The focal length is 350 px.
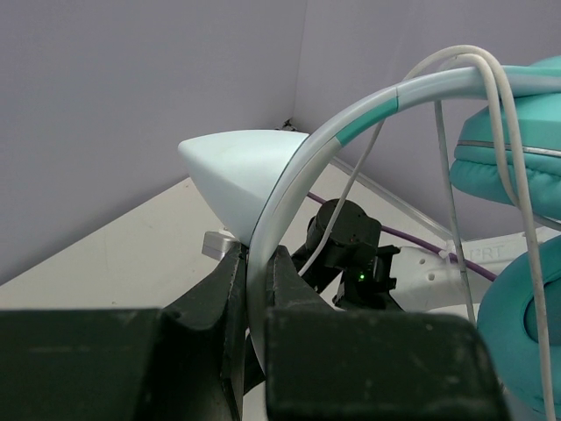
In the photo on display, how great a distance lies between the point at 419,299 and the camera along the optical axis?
0.36 m

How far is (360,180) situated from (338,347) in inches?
34.20

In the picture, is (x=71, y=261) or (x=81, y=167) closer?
(x=81, y=167)

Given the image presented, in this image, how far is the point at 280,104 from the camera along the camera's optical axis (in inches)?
36.67

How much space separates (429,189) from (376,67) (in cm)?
30.1

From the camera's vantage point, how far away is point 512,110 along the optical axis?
10.6 centimetres

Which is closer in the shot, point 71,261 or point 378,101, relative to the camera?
point 378,101

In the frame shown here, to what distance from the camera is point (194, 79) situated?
681 mm

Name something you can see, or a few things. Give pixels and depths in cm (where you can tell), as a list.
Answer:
- pale pointed ear (237, 167): 12.7 cm
- white cord (500, 137)
- headband (289, 189): 11.8 cm

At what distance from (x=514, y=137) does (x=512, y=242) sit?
0.26m

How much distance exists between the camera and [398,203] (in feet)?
2.71

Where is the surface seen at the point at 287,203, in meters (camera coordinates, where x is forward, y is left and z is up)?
(0.119, -0.005, 0.004)

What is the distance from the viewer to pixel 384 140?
817 mm

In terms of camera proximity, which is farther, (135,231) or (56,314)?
(135,231)

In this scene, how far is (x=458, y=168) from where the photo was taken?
5.25 inches

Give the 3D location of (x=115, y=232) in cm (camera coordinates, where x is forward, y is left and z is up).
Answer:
(71.6, 33.2, -4.0)

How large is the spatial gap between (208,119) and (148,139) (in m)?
0.15

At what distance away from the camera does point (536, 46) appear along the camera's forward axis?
0.53 m
